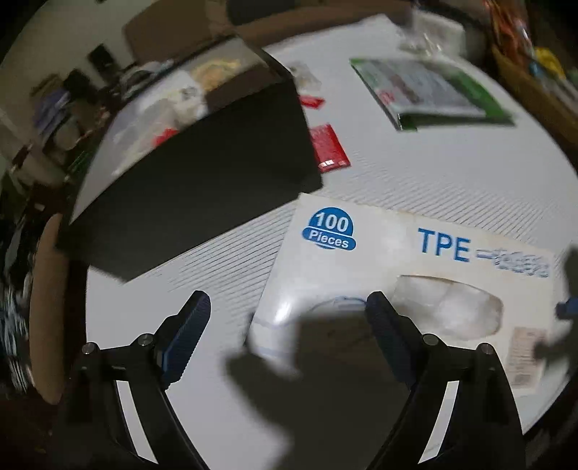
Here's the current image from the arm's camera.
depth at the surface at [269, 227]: 21 cm
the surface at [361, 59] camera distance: 29 cm
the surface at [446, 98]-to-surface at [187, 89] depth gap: 5 cm
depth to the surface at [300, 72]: 29 cm
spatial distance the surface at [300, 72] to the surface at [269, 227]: 27 cm
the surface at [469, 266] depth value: 14 cm
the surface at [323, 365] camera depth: 15 cm
